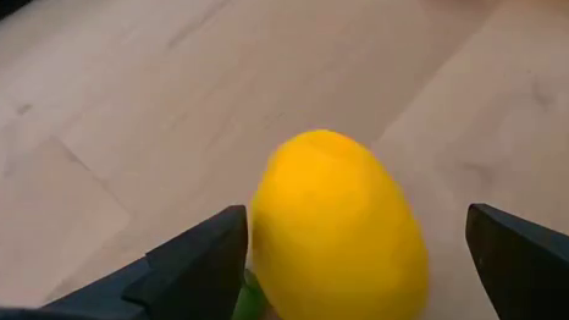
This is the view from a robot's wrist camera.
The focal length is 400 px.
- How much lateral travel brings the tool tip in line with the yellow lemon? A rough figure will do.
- left 5 mm
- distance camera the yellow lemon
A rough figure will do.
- 97 mm
